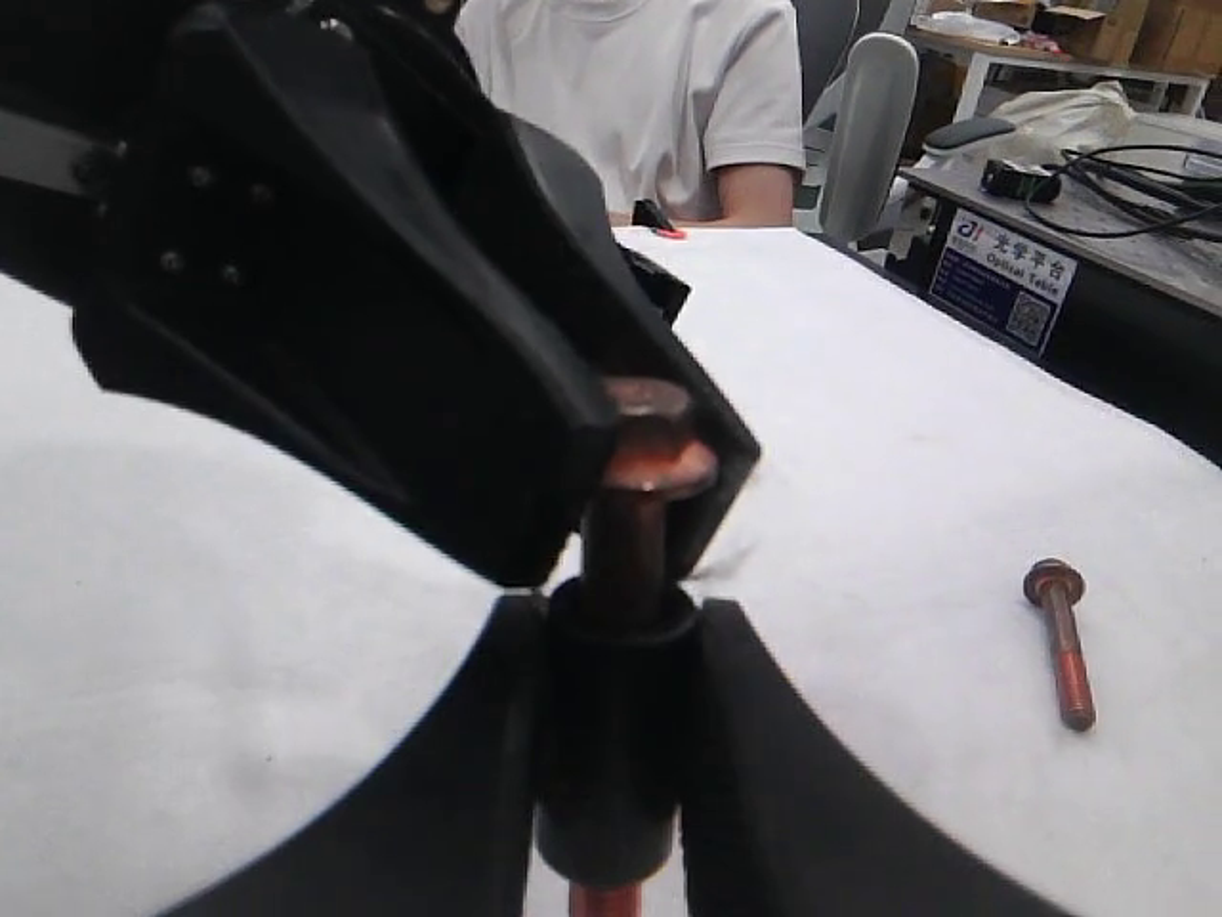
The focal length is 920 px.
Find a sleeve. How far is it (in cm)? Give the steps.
Location: (753, 128)
Opposite edges: (720, 88), (800, 84)
Size in the image = sqrt((800 - 720)^2 + (88 - 84)^2) = 80 px
Actual size ≈ 8.9 cm
Depth = focal length * actual size / size in the image = 920 * 8.9 / 80 = 102.3 cm
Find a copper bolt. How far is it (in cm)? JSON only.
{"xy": [1054, 587], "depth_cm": 33.6}
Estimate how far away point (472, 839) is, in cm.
6.7
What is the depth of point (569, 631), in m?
0.099
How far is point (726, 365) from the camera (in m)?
0.499
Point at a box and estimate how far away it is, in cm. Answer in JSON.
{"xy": [1180, 33], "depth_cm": 335.0}
